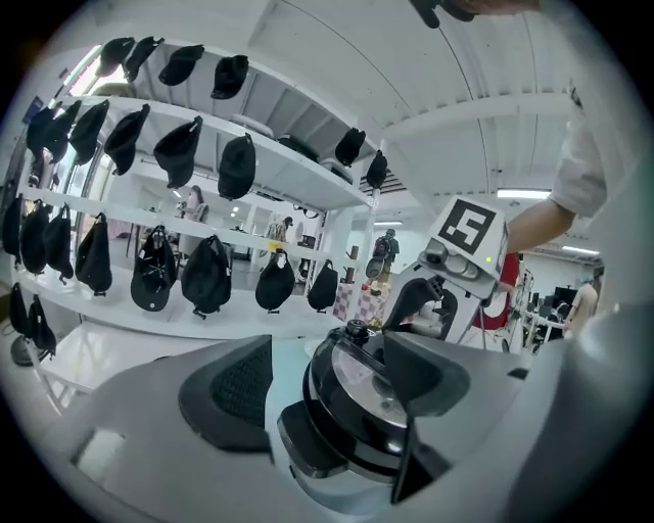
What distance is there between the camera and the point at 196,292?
0.407m

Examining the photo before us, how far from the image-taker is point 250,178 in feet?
1.587

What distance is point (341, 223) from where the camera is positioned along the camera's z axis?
142.5 centimetres

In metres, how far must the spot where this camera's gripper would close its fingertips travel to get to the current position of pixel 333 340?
0.107

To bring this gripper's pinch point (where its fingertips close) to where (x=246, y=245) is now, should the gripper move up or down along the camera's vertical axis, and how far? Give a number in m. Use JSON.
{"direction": "up", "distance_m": 0.110}

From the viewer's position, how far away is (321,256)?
2.544 ft

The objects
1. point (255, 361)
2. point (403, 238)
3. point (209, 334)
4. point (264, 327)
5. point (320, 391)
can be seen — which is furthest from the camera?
point (403, 238)

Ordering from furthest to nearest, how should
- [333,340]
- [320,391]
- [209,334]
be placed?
1. [209,334]
2. [333,340]
3. [320,391]

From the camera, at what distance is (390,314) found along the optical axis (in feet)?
0.659

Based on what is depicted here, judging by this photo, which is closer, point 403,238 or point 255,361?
point 255,361

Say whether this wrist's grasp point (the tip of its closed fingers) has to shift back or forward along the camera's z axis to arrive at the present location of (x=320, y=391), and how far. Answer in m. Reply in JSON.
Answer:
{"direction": "forward", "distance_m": 0.023}

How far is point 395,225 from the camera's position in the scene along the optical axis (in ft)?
15.025

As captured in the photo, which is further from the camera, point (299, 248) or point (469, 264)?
point (299, 248)

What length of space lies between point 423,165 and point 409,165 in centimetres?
25.1

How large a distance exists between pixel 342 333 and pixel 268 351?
14.5cm

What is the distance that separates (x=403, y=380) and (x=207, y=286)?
1.887 feet

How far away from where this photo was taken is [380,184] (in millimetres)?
959

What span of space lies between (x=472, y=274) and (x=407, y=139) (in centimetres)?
255.4

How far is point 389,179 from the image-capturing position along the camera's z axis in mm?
3973

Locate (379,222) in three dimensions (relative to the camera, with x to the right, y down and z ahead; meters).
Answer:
(1.654, -1.247, 4.838)

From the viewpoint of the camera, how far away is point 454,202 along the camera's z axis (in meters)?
0.147

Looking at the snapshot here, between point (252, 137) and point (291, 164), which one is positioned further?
point (291, 164)

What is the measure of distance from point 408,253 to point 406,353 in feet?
15.572

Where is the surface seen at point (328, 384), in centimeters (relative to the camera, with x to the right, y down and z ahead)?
(-0.1, 13.0, 13.5)

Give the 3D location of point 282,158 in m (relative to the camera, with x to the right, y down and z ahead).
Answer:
(-0.214, -0.467, 0.620)

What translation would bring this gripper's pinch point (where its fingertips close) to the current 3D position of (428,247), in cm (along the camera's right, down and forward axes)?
(11.3, -6.9, 5.9)

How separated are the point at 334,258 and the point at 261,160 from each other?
0.650 meters
